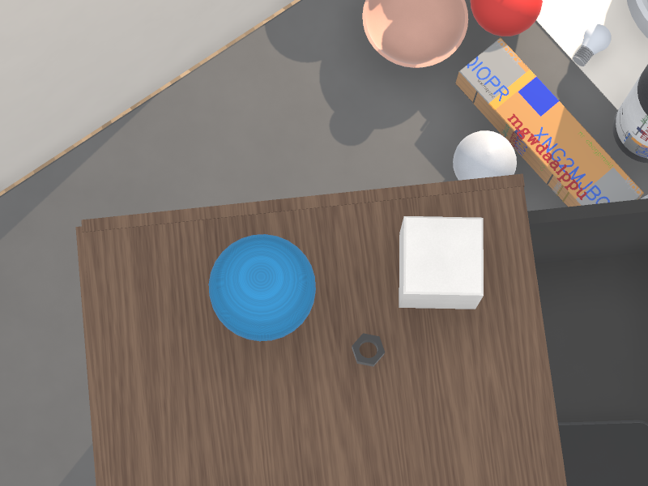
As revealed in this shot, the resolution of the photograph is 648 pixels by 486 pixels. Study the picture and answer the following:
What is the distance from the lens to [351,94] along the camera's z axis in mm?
1446

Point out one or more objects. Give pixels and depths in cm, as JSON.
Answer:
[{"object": "ball", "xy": [483, 156], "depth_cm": 137.6}, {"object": "bowl", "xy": [415, 29], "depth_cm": 145.7}]

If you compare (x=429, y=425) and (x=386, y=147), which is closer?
(x=429, y=425)

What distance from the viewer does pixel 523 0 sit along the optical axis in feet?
4.613

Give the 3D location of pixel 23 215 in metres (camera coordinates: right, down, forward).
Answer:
(-0.271, -0.025, 1.417)

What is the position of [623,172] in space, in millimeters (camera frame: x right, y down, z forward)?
(267, -63, 1395)

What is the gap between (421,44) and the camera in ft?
4.768

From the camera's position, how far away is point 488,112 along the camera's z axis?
1.428 m

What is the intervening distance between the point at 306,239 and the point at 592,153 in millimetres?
575

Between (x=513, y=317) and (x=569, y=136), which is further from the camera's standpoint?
(x=569, y=136)

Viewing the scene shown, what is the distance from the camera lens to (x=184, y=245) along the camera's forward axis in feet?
2.904

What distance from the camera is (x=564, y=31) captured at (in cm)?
146.1

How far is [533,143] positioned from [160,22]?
0.890 meters

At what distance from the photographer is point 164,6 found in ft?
6.940

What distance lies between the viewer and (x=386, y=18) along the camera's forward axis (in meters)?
1.458

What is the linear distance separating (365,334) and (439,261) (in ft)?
0.203

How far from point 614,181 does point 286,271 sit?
63.5cm
